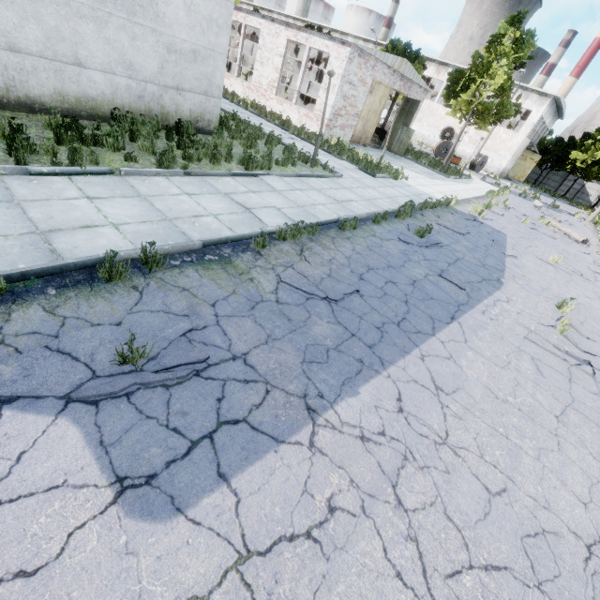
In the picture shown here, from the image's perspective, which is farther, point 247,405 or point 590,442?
point 590,442

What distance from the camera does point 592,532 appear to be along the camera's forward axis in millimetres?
3400

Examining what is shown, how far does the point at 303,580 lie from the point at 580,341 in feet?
27.9

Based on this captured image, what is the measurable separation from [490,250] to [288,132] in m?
12.9

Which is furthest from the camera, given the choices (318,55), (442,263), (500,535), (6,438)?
(318,55)

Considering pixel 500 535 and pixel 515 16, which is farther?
pixel 515 16

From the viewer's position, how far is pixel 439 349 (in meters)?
5.27

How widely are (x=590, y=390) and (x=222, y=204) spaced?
28.0 feet

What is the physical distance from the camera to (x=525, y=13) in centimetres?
2344

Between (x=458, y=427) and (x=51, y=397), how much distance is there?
464cm

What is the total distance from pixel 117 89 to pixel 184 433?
10361mm

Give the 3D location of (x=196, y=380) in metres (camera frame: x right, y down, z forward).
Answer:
(-1.15, 0.89, 3.34)

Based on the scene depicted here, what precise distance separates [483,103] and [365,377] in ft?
114

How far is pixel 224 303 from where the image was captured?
4461mm

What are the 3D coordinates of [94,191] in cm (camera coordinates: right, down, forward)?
(-395, -208, 577)

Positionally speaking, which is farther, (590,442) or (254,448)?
(590,442)

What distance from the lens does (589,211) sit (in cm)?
4181

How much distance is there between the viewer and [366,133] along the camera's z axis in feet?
74.9

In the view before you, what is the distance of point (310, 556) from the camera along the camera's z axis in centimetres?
244

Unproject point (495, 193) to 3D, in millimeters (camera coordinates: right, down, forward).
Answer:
(16147, -8790, 24781)

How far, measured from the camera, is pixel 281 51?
19.7m

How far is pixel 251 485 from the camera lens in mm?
2703

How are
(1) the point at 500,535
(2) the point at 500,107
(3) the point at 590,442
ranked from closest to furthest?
(1) the point at 500,535 < (3) the point at 590,442 < (2) the point at 500,107
